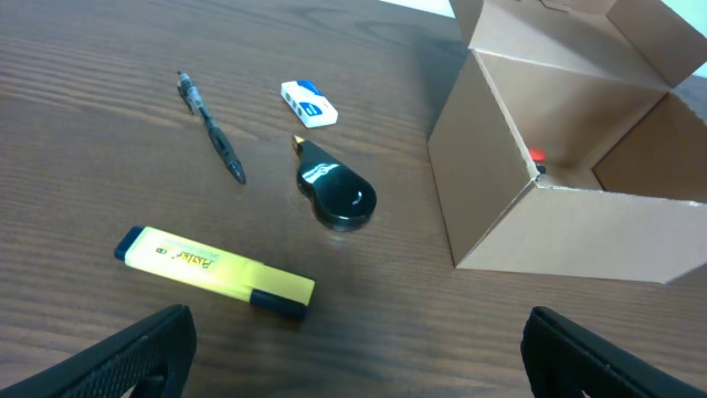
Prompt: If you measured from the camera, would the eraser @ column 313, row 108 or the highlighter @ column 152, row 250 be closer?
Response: the highlighter

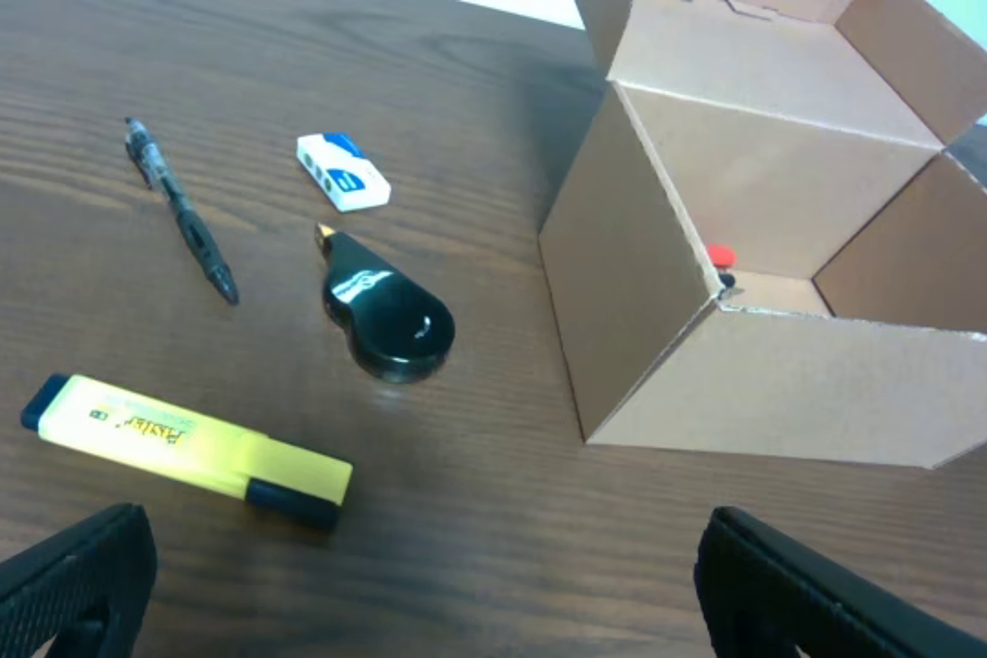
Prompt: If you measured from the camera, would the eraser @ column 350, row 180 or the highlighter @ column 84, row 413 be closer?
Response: the highlighter

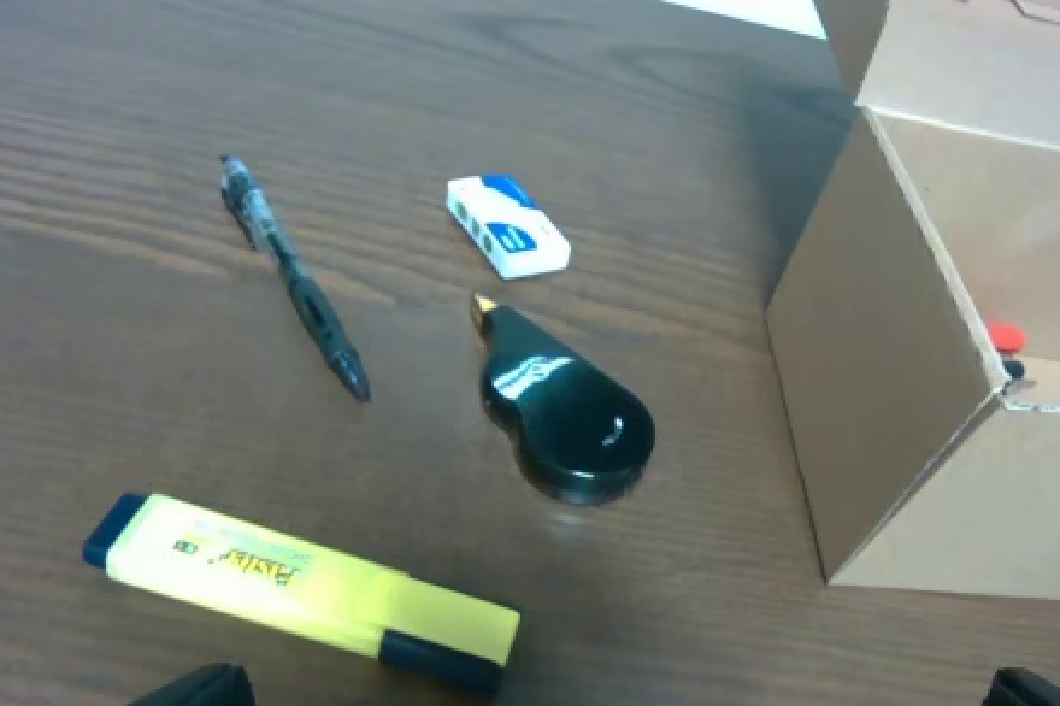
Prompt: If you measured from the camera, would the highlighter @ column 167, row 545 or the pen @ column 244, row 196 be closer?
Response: the highlighter

